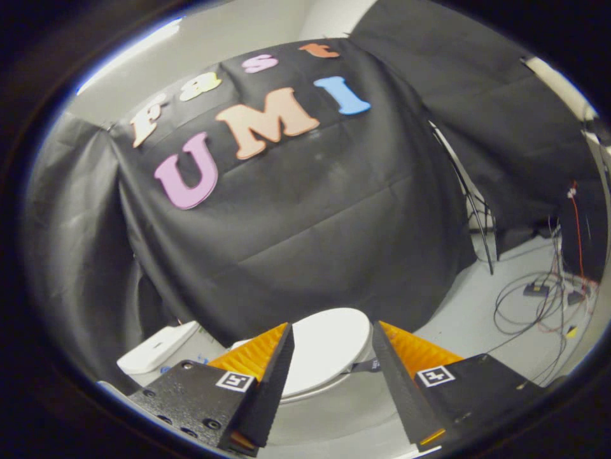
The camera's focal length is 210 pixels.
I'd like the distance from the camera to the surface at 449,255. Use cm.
74.4 centimetres

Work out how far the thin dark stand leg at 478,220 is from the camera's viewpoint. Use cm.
74.6 centimetres

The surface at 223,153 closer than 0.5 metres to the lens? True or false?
false

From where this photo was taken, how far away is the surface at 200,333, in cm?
44.2 centimetres

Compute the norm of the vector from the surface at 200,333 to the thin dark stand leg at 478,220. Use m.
1.251 metres

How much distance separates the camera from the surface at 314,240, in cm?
72.0 centimetres

